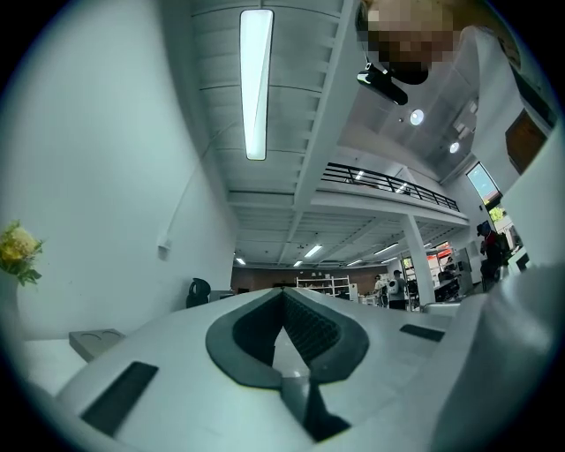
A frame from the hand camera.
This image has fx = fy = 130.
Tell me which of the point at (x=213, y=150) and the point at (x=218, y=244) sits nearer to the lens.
point at (x=213, y=150)
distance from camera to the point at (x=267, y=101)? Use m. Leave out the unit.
0.75
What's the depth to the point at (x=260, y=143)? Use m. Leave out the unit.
1.06
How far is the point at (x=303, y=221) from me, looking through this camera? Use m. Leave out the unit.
3.18
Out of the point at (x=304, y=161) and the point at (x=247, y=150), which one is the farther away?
point at (x=304, y=161)
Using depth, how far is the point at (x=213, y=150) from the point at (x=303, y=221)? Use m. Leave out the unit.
2.39
